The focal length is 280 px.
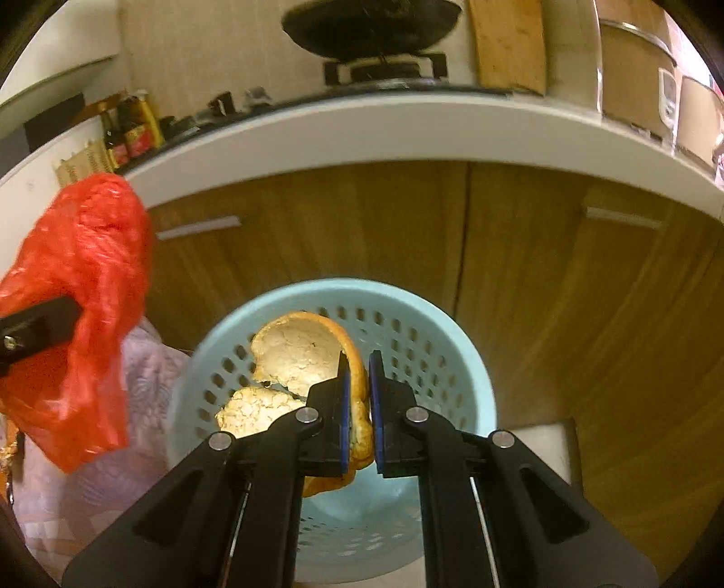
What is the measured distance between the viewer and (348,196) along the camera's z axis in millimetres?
251

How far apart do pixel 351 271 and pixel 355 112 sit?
0.18m

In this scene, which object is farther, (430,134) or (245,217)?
(245,217)

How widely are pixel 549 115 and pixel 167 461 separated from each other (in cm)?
47.6

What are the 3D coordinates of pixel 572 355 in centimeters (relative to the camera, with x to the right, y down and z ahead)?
(37.8, 10.9, 38.2)

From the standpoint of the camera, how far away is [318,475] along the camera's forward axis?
6.3 centimetres

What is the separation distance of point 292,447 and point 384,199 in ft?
0.75

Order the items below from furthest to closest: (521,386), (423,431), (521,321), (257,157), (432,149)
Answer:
(521,386) → (521,321) → (257,157) → (432,149) → (423,431)

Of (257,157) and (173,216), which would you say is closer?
(257,157)

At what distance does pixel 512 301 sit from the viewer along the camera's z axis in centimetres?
31.7

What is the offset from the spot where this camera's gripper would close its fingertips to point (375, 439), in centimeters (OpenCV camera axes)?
(0.3, 0.5, -5.7)

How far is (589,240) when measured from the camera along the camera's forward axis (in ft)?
0.76

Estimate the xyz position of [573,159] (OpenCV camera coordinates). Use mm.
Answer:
(183, -116, 165)

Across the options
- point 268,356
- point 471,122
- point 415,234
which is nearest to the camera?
point 268,356

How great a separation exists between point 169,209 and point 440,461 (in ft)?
1.20

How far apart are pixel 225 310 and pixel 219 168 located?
25.0 centimetres

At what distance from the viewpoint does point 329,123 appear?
0.19 metres

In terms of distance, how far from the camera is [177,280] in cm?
37.1

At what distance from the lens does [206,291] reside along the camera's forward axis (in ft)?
1.24

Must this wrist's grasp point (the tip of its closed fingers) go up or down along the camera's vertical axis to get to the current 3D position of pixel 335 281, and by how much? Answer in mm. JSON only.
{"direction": "up", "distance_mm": 50}

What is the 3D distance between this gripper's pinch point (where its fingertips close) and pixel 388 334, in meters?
0.17

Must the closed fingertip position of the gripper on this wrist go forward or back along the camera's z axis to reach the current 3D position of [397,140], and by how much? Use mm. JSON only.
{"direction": "forward", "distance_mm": 62}

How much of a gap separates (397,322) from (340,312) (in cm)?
6.4

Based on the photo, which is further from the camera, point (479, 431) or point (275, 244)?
point (275, 244)

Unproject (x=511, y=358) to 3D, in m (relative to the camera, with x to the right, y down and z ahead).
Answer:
(0.247, 0.104, 0.401)

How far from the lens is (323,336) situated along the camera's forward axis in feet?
0.45

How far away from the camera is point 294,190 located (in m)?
0.25
